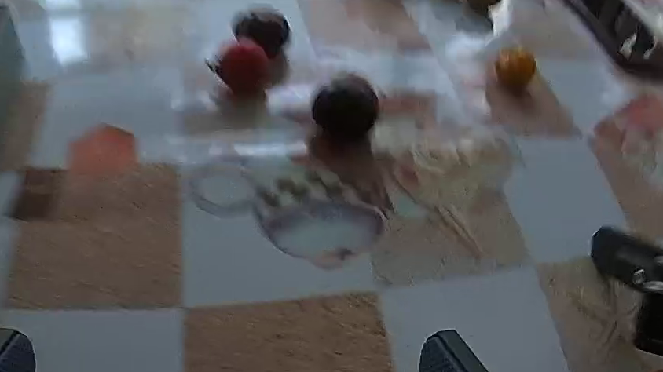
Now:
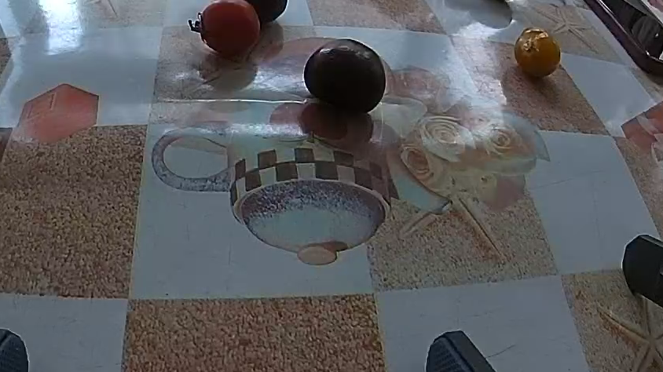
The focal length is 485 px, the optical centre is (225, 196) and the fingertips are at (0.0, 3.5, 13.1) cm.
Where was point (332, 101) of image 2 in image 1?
[335, 130]
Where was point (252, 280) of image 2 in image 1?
[279, 285]
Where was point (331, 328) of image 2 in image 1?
[344, 320]
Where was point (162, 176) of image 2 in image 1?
[197, 203]
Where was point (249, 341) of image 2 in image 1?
[280, 335]
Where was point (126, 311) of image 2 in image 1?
[181, 317]
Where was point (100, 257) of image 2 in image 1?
[155, 275]
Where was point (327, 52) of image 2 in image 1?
[328, 88]
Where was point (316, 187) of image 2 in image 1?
[326, 206]
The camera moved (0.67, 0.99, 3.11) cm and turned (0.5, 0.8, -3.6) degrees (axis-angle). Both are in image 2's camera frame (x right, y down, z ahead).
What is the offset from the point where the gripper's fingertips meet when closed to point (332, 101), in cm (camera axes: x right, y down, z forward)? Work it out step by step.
Same point in image 1: (335, 130)
Lens distortion: small
With the camera's turn undone = (335, 130) rotated by (-0.5, -0.8, 3.6) degrees = (332, 141)
Shift in y = 141 - 101 = 40 px
Pixels from centre = 141 - 196 = -55 px
Depth = (focal length * move down - pixels from centre * move ahead) / shift = (485 * 0.99 - (-55) * 3.11) / 40 = (480.15 - (-171.05)) / 40 = 651.2 / 40 = 16.3 cm
Right of the camera = (x - centre x) * depth / focal length = (332 - 225) * 16.3 / 485 = 3.6 cm
Down from the camera = (y - centre y) * depth / focal length = (101 - 196) * 16.3 / 485 = -3.2 cm
Offset = (right, down, depth) - fingertips = (3.6, -3.2, 16.3) - (0.0, 3.5, 13.1) = (3.6, -6.7, 3.2) cm
Would the fingertips close on that exact spot? no
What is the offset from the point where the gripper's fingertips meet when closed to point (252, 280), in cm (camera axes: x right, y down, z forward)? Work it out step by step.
Same point in image 1: (279, 285)
Lens distortion: too large to triangulate
Depth ~ 12.7 cm
Right of the camera = (x - centre x) * depth / focal length = (252 - 225) * 12.7 / 485 = 0.7 cm
Down from the camera = (y - centre y) * depth / focal length = (280 - 196) * 12.7 / 485 = 2.2 cm
Offset = (right, down, depth) - fingertips = (0.7, 2.2, 12.7) - (0.0, 3.5, 13.1) = (0.7, -1.3, -0.4) cm
Would the fingertips close on that exact spot? maybe
